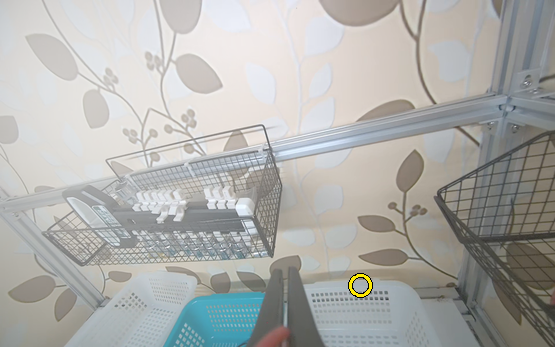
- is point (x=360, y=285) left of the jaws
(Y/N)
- N.
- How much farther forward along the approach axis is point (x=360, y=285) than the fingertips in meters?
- 0.209 m.
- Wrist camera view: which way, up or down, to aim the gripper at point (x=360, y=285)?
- Down.
